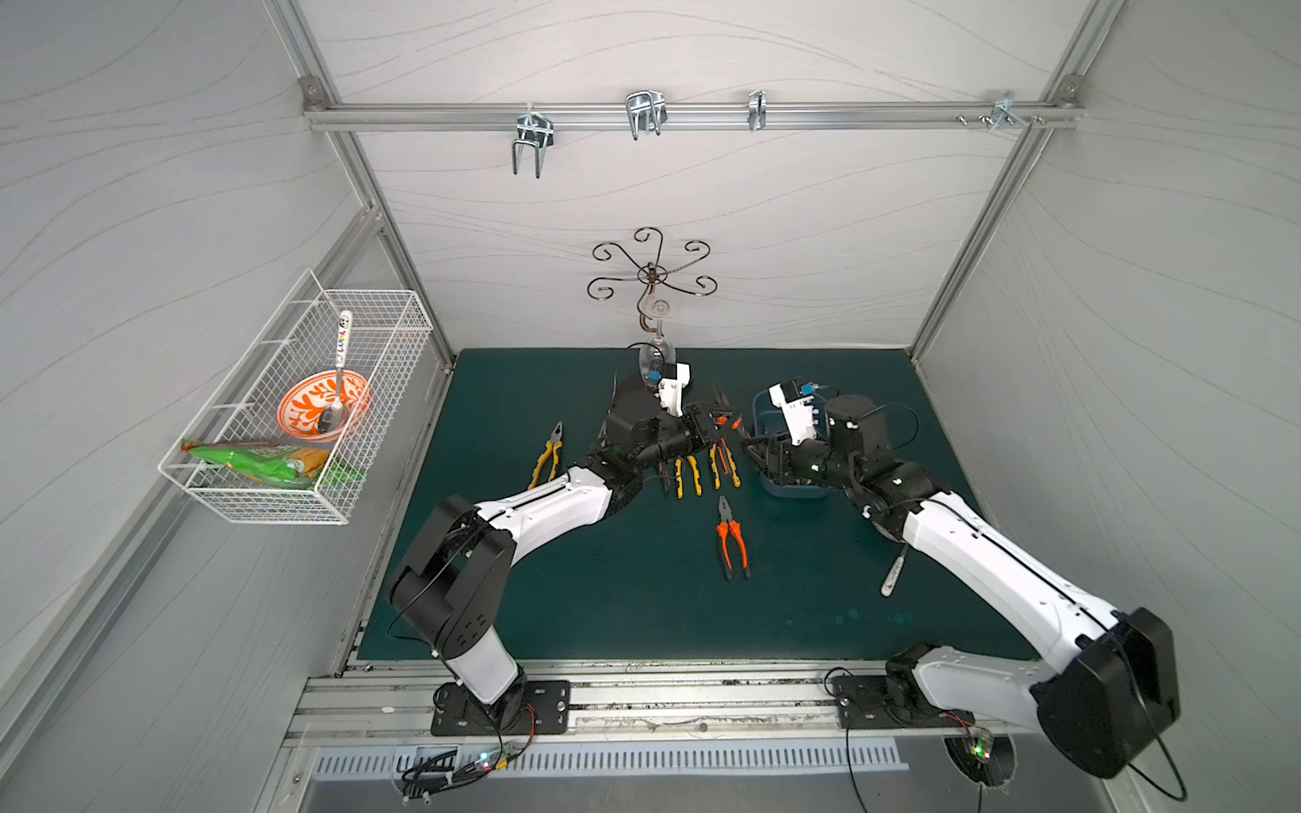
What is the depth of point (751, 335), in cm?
125.4
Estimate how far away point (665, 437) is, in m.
0.714
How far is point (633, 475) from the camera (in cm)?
67.3
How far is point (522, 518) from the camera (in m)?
0.515
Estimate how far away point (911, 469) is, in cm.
61.3
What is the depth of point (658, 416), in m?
0.655
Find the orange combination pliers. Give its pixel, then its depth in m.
(726, 524), 0.931 m
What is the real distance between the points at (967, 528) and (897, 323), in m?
0.813
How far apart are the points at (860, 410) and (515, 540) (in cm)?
42.1
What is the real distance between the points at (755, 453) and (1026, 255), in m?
0.659
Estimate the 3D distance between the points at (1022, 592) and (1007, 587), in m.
0.016
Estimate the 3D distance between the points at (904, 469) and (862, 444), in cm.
7.6
